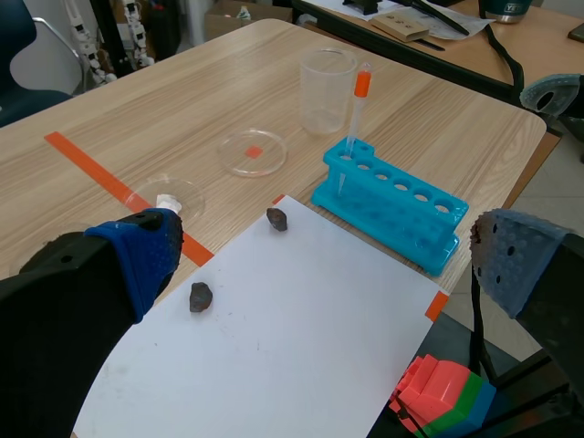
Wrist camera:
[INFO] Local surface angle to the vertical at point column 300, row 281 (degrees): 89
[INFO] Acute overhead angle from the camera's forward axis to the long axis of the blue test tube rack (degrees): 55
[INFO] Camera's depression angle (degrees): 48
